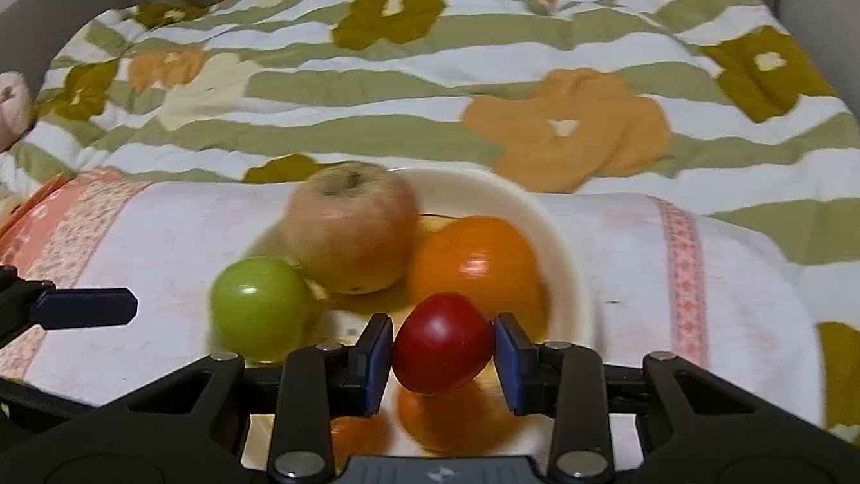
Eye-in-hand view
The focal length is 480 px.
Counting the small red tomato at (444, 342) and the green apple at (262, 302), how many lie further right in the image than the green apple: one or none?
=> one
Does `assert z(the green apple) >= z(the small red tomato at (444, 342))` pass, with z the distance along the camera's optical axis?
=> yes
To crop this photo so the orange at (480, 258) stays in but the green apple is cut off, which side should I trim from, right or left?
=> left
